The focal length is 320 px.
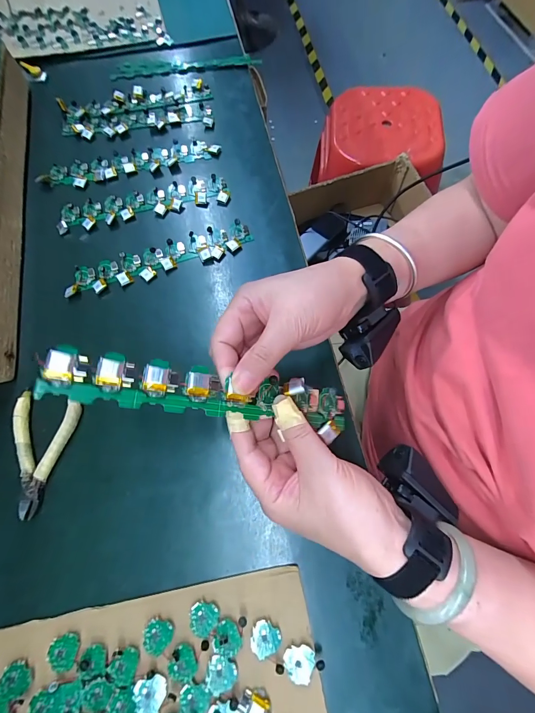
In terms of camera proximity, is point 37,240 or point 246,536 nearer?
point 246,536

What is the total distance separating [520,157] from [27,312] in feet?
1.667

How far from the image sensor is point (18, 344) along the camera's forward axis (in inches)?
14.55

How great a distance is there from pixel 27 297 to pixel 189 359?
0.693 feet

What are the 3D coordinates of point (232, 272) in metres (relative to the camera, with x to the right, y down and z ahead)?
(-0.043, -0.103, 0.397)

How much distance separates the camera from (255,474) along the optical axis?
235 millimetres

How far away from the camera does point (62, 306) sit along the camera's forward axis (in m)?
0.389

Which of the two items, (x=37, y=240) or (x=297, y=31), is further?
(x=297, y=31)

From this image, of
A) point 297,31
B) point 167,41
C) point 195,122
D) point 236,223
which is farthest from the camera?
point 297,31

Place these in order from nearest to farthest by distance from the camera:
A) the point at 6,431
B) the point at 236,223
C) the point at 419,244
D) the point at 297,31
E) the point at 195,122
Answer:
the point at 419,244 → the point at 6,431 → the point at 236,223 → the point at 195,122 → the point at 297,31

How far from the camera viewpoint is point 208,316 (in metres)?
0.380

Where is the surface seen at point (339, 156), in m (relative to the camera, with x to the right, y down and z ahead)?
(0.175, -0.486, 0.787)

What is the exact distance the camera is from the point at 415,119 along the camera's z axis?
31.85 inches

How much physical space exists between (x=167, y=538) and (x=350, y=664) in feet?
0.615

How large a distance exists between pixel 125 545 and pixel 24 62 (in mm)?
754

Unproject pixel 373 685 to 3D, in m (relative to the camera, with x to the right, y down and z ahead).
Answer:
(0.088, 0.273, 0.269)

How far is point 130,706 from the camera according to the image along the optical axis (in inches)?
9.97

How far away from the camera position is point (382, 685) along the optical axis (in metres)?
0.269

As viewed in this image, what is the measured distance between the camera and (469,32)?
5.385 feet

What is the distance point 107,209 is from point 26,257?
0.387 ft

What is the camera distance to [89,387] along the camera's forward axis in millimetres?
205

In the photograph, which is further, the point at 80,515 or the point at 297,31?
the point at 297,31

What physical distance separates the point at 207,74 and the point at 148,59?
0.374 feet
